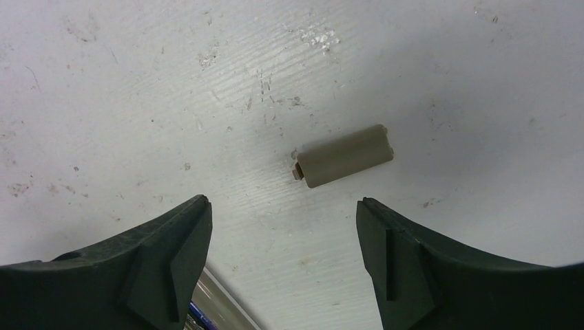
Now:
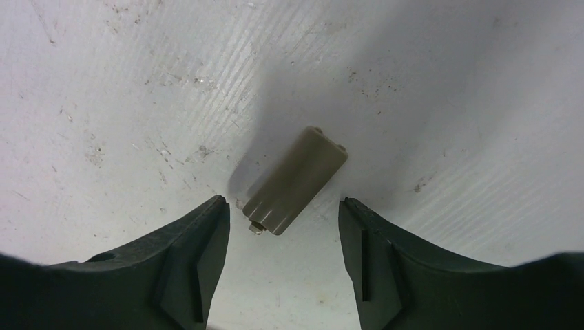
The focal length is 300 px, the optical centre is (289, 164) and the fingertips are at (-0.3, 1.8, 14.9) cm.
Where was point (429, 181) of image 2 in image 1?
[436, 203]
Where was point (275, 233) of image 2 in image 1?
[309, 185]
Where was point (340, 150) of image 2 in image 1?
[390, 152]
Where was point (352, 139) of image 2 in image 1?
[402, 148]
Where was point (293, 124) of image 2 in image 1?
[372, 117]
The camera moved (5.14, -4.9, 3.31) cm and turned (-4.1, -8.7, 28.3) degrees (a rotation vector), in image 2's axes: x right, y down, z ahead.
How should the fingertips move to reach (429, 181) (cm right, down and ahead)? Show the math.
Match in image 1: (436, 203)
Lens distortion: small
Without the rotation = (436, 203) rotated by (4.1, 8.7, -28.3) degrees = (492, 92)
Parallax in y = 92 - 181 = -89 px
Pixels from centre = 92 - 164 = -72 px
Depth = (focal length * move down - pixels from centre * move ahead) / parallax = (300 * (-4.9) - (-72) * 3.31) / (-89) = (-1470 - (-238.32)) / (-89) = -1231.68 / (-89) = 13.8 cm
Right of the camera = (x - centre x) * depth / focal length = (429 - 289) * 13.8 / 300 = 6.4 cm
Down from the camera = (y - centre y) * depth / focal length = (181 - 164) * 13.8 / 300 = 0.8 cm
From the fingertips = (right, down, depth) - fingertips = (6.4, 0.8, 13.8) - (-0.3, 1.8, 14.9) = (6.7, -1.0, -1.1) cm
Between the fingers? no
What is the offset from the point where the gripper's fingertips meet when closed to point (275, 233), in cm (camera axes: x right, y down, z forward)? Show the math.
Match in image 1: (309, 185)
Lens distortion: small
Without the rotation = (309, 185) rotated by (4.1, 8.7, -28.3) degrees = (356, 141)
Parallax in y = 141 - 233 = -92 px
Pixels from centre = 141 - 164 = -23 px
Depth = (focal length * move down - pixels from centre * move ahead) / parallax = (300 * (-4.9) - (-23) * 3.31) / (-92) = (-1470 - (-76.13)) / (-92) = -1393.87 / (-92) = 15.2 cm
Right of the camera = (x - centre x) * depth / focal length = (275 - 289) * 15.2 / 300 = -0.7 cm
Down from the camera = (y - centre y) * depth / focal length = (233 - 164) * 15.2 / 300 = 3.5 cm
From the fingertips = (right, down, depth) - fingertips = (-0.7, 3.5, 15.2) - (-0.3, 1.8, 14.9) = (-0.4, 1.7, 0.3) cm
Between the fingers? maybe
